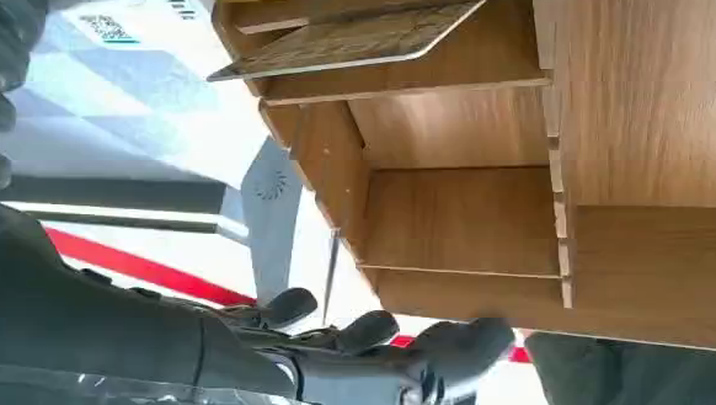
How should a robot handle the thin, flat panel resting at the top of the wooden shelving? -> Gently, gripping it by the edges
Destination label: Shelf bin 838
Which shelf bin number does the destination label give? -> The label gives shelf bin 838.
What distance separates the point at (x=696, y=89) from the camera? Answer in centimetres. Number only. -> 18.5
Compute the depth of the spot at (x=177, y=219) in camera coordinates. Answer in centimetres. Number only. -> 342.2
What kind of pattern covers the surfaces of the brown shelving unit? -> Wood grain
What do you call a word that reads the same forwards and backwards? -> A palindrome
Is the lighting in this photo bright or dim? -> Bright
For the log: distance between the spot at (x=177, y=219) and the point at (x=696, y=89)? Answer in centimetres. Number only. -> 348.0
